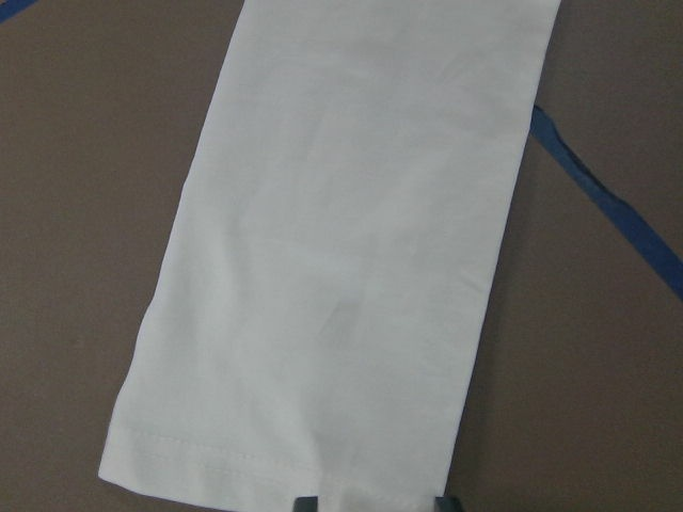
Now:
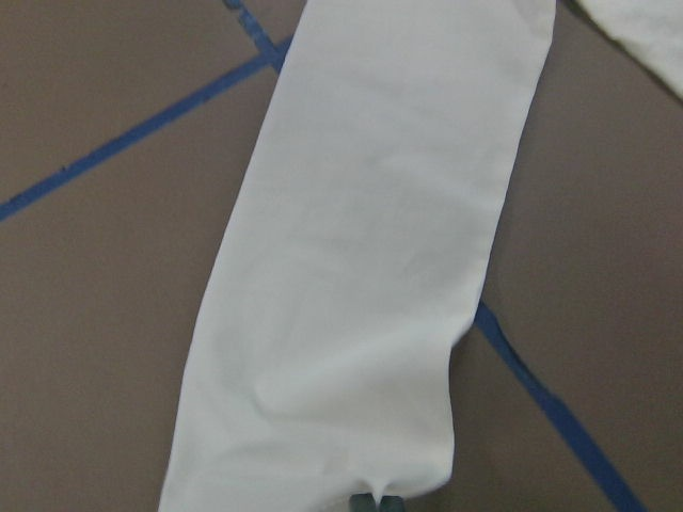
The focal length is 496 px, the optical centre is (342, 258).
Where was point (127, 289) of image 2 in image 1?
[122, 109]
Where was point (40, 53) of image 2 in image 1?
out of view
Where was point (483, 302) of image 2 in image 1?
[538, 106]
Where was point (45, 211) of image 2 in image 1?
[22, 30]
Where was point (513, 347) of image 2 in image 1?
[573, 152]
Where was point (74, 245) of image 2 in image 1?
[58, 65]
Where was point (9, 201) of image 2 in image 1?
out of view
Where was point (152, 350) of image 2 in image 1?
[154, 172]
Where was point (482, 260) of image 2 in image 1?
[536, 58]
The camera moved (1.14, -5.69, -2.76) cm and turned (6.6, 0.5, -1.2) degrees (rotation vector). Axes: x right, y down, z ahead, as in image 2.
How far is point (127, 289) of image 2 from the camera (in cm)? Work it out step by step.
In image 1: (122, 109)
Lens distortion: small
Corrected for the turn = (122, 109) rotated by (-6.6, -0.5, 1.2) degrees = (125, 165)
Shift in y = 165 - 289 = -124 px
Pixels from centre = 165 - 258 = -93 px
Depth = (focal length × move down - pixels from centre × move ahead) / shift = (496 × (-5.69) - (-93) × (-2.76)) / (-124) = (-2822.24 - 256.68) / (-124) = -3078.92 / (-124) = 24.8 cm
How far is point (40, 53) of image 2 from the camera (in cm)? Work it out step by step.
In image 1: out of view, so can't triangulate
Depth ≈ 30.6 cm
